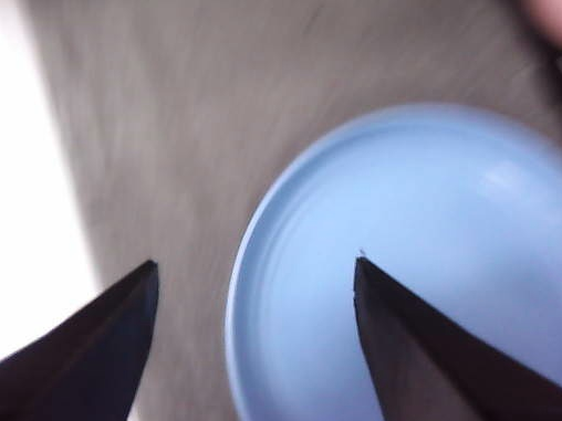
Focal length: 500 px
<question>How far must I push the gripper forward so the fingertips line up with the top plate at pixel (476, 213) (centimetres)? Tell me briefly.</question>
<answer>The top plate: 11.8 cm.</answer>
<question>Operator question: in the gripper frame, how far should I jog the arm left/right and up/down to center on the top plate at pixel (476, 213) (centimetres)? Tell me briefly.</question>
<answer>Move 10.9 cm to the right and 4.5 cm down.</answer>
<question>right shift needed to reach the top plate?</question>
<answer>yes</answer>
